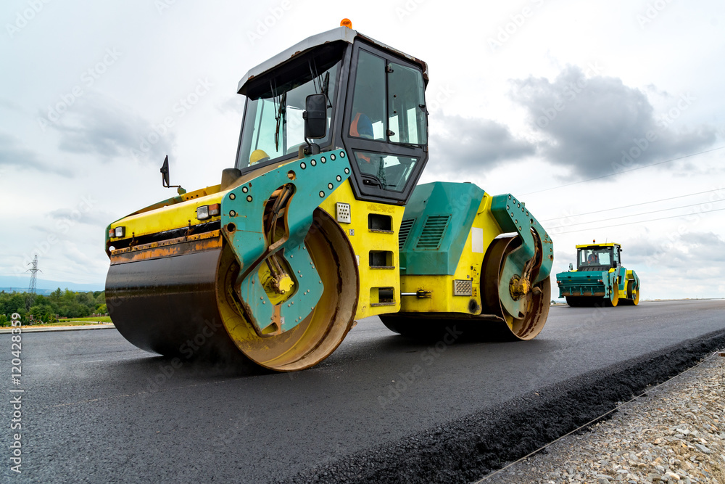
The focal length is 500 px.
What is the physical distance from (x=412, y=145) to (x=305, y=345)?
2.17m

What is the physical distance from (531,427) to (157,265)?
8.32ft

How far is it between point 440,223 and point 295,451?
3.47m

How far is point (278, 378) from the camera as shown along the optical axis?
3.34m

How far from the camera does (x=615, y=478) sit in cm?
221

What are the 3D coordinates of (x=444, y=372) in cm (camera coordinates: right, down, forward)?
(64, 102, 389)

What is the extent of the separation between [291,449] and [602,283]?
1733 centimetres

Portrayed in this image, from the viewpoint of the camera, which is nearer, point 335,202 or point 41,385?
point 41,385

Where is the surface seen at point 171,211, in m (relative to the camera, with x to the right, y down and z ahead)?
(-1.32, -0.21, 3.43)

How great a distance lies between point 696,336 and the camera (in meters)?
6.58

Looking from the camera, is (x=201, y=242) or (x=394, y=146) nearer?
(x=201, y=242)

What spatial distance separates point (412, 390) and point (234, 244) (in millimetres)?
1468

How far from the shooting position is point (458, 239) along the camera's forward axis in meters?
5.20

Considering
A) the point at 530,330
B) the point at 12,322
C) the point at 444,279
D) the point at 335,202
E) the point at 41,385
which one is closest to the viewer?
the point at 12,322

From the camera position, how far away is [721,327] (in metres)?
7.78

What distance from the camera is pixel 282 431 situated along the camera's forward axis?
234 centimetres

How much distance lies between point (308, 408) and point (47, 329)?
6.24 metres

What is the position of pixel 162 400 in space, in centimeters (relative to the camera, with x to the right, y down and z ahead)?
(-113, 89, 280)

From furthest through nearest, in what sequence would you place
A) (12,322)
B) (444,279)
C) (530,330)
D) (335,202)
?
(530,330)
(444,279)
(335,202)
(12,322)

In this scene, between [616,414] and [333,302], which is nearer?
[616,414]

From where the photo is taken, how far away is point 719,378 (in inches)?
171

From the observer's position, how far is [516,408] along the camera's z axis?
2.94 metres

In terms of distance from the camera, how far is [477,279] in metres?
5.45
